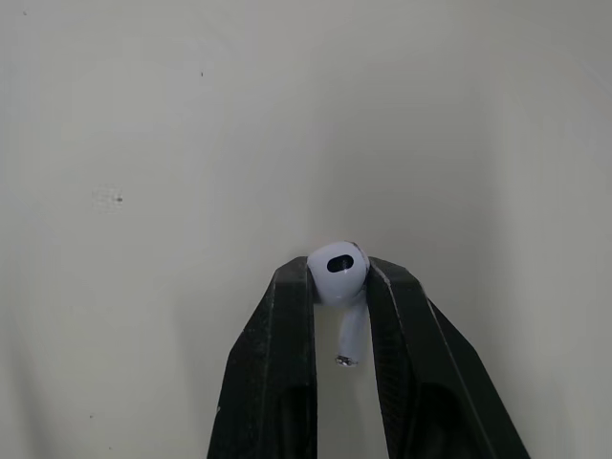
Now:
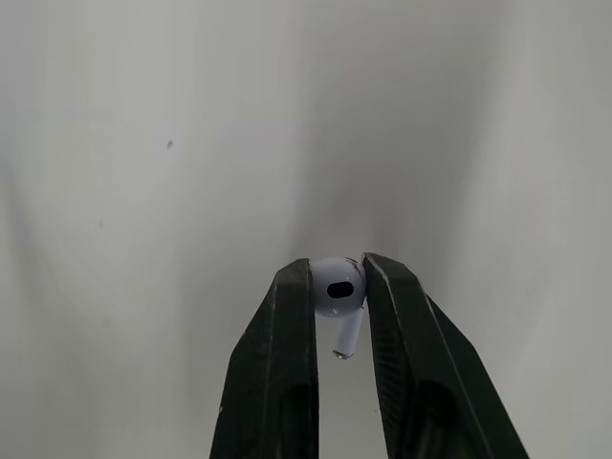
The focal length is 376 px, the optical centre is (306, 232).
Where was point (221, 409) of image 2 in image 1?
on the gripper
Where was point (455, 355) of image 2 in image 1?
on the gripper
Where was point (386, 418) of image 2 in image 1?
on the gripper
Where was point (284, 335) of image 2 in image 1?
on the gripper
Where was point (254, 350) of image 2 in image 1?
on the gripper
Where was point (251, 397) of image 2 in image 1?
on the gripper
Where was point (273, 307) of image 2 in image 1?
on the gripper
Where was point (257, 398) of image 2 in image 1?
on the gripper
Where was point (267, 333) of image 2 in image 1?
on the gripper
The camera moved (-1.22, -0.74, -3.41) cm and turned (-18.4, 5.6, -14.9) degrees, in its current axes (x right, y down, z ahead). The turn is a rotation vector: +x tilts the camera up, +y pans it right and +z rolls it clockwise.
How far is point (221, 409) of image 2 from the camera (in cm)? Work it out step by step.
In image 1: it moves with the camera, so can't triangulate
Depth ≈ 5.9 cm
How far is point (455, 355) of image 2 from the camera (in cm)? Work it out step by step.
In image 1: it moves with the camera, so can't triangulate
Depth ≈ 6.5 cm
